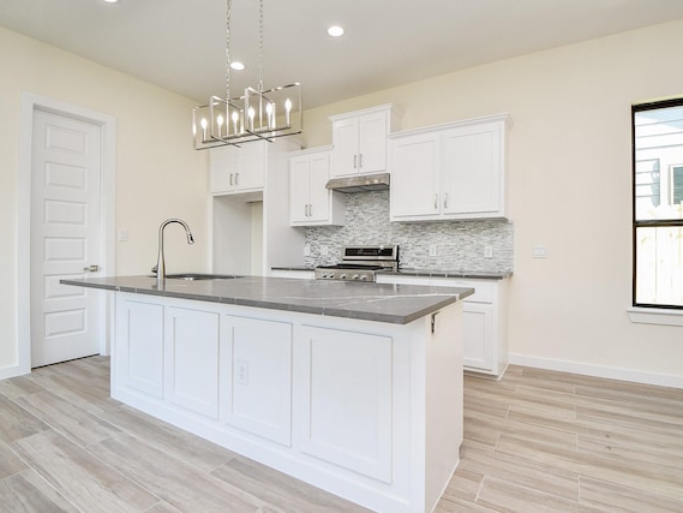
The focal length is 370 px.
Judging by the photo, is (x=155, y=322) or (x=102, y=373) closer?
(x=155, y=322)

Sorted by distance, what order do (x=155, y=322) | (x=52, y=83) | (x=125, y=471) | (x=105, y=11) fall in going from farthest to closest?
(x=52, y=83)
(x=105, y=11)
(x=155, y=322)
(x=125, y=471)

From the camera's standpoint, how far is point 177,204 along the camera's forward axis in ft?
14.8

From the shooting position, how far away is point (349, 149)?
13.3ft

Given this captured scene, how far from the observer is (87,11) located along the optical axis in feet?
9.54

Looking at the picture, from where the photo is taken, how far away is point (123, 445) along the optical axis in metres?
2.05

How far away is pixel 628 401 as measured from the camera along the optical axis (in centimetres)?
270

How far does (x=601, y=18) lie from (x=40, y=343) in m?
5.58

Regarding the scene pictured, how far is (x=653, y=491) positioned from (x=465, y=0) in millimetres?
3178

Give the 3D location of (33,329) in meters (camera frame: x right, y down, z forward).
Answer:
(-2.81, 0.67, 3.37)

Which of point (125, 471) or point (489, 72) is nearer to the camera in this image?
point (125, 471)

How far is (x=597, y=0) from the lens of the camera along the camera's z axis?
9.02 feet

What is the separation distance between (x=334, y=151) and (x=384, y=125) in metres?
0.64

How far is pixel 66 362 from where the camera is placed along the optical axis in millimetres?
3579

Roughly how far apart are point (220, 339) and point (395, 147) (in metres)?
2.65

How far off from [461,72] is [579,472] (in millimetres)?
3590

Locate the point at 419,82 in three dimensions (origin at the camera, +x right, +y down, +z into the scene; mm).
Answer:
(858, -1914, 4082)

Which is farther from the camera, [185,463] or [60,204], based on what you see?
[60,204]

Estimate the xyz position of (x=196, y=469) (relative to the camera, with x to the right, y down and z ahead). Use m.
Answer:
(-0.72, 1.05, 1.84)

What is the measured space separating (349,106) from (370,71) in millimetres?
723

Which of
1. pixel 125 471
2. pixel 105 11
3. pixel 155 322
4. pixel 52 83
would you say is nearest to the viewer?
pixel 125 471

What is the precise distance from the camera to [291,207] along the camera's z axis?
4599 millimetres

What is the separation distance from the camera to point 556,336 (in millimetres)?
3418
